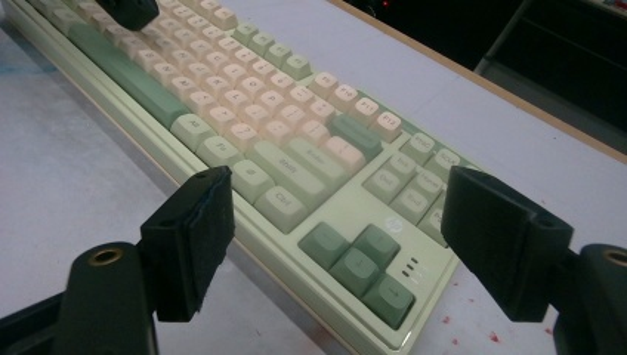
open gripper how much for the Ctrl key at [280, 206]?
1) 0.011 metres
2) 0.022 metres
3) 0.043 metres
2
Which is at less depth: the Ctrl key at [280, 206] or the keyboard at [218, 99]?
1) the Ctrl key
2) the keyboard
1
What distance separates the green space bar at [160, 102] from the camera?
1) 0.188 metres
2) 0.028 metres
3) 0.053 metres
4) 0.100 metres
1
